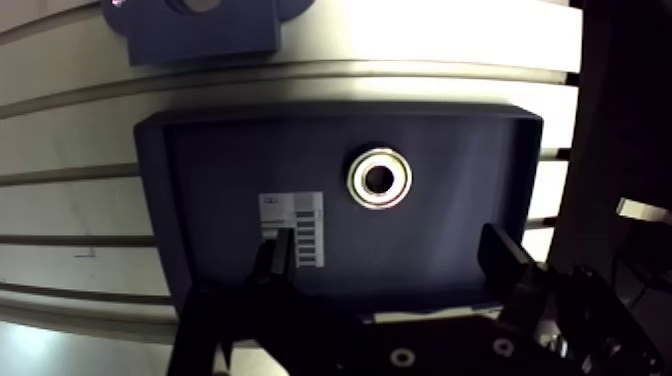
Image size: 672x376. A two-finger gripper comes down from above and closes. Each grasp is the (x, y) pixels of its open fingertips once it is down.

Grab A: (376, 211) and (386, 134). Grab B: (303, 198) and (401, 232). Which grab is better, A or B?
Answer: A

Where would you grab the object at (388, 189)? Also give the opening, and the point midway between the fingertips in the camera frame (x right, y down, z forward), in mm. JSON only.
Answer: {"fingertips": [[332, 197], [420, 150]], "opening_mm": 55, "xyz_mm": [30, -10, 208]}

